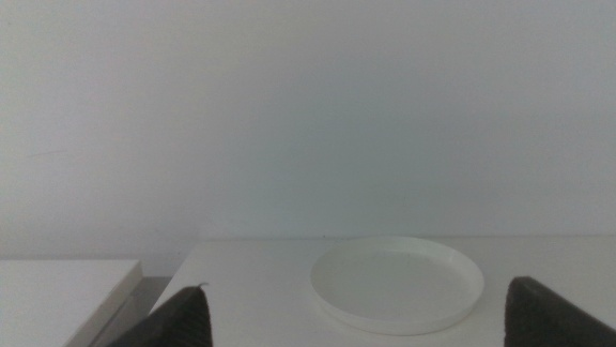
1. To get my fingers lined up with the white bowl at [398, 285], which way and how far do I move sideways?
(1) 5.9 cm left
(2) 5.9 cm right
2
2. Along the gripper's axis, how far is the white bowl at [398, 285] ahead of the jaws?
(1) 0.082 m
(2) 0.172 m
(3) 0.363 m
3
